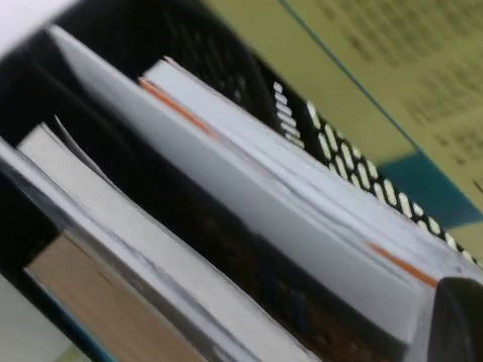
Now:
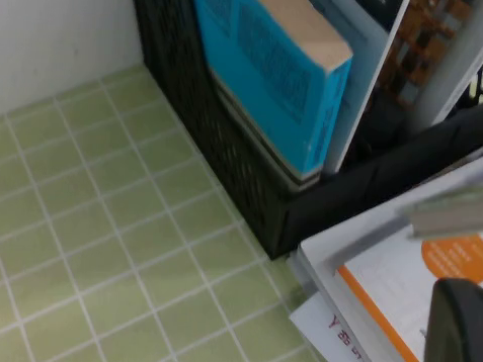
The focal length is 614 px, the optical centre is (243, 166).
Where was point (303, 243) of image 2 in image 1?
out of view
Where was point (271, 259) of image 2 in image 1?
out of view
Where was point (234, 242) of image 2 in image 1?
out of view
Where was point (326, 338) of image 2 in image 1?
out of view
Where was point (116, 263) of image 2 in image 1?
out of view
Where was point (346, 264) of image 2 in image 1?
out of view
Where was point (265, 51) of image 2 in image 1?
out of view
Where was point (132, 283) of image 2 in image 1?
out of view
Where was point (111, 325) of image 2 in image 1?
out of view
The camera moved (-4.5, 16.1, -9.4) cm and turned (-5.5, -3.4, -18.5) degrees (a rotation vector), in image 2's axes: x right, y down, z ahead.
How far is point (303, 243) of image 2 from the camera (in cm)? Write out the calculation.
In image 1: out of view, so can't triangulate
Depth ≈ 49.3 cm
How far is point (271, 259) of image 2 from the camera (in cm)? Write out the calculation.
In image 1: out of view, so can't triangulate
Depth ≈ 53.1 cm
